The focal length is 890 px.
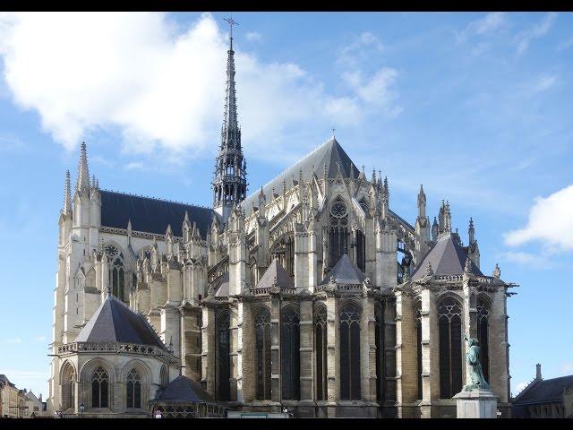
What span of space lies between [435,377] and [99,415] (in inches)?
653

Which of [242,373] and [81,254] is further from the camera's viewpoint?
[81,254]

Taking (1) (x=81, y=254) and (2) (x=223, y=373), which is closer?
(2) (x=223, y=373)

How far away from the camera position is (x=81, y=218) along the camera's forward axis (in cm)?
6788

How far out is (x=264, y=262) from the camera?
51.8 m

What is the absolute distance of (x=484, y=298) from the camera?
1784 inches

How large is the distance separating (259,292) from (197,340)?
577 cm

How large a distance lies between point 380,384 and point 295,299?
6444mm

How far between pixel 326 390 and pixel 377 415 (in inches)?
116

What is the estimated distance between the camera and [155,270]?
56.0 m

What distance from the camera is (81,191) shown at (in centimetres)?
6819

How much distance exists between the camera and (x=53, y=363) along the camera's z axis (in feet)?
213

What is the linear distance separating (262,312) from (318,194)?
8683 millimetres

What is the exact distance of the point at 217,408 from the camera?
4572 cm

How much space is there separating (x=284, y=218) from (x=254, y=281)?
437cm

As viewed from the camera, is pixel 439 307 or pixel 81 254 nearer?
pixel 439 307

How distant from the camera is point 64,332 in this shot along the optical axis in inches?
2506

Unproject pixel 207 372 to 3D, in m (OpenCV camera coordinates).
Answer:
(-4.38, 8.69, 49.12)

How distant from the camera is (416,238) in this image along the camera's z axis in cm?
5200

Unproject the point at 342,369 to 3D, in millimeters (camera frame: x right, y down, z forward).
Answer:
(2932, 8093, 46562)

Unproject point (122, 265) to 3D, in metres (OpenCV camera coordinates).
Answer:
(-12.85, 3.96, 69.50)
